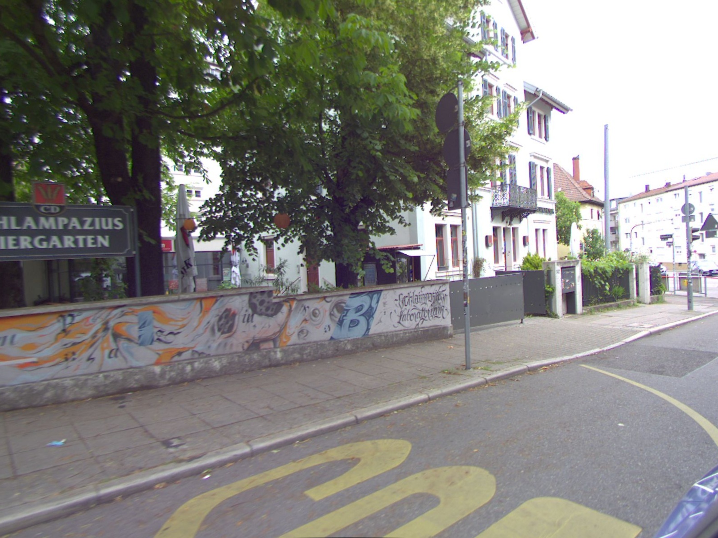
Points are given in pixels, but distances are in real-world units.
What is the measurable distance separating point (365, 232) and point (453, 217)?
855 cm

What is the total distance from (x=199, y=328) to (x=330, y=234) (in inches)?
141

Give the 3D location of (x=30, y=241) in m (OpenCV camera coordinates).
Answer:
(-3.86, -0.31, 5.16)

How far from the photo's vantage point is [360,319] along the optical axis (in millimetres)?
7998

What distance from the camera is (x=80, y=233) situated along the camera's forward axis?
550 cm

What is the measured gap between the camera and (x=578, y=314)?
43.9 feet

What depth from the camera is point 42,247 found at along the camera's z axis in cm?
523

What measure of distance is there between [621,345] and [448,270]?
333 inches

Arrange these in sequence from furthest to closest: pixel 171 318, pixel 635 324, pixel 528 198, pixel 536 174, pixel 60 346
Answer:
pixel 536 174
pixel 528 198
pixel 635 324
pixel 171 318
pixel 60 346

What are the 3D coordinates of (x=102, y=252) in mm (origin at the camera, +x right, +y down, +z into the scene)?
(-3300, -205, 5669)

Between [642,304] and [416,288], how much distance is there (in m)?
12.1

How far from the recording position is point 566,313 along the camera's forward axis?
13.5 metres

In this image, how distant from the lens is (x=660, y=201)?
256 feet

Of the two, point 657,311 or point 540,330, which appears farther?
point 657,311

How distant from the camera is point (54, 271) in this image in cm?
1999

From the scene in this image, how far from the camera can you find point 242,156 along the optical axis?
21.9 feet

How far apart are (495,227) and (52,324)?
760 inches

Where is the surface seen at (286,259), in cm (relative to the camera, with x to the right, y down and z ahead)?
(-205, -26, 1259)

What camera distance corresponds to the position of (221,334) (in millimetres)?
6326

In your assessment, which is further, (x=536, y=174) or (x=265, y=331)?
(x=536, y=174)

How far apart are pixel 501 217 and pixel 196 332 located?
17682 millimetres

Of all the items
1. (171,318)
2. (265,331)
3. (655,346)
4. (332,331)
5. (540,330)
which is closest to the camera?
(171,318)

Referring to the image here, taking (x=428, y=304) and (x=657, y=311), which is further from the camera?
(x=657, y=311)
